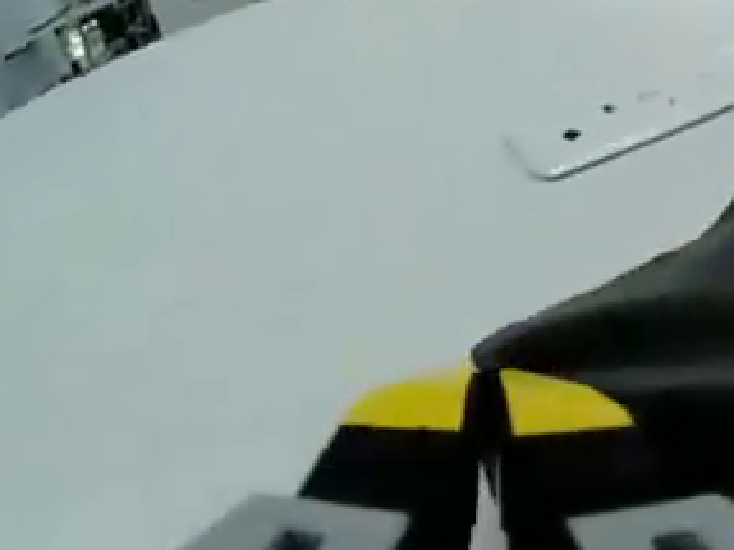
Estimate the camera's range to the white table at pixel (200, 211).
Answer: 0.341 m
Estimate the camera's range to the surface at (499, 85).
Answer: 0.341 m
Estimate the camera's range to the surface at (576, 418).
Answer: 0.094 m
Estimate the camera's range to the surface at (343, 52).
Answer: 0.471 m
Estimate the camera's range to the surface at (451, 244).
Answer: 0.250 m
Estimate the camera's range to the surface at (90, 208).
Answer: 0.398 m
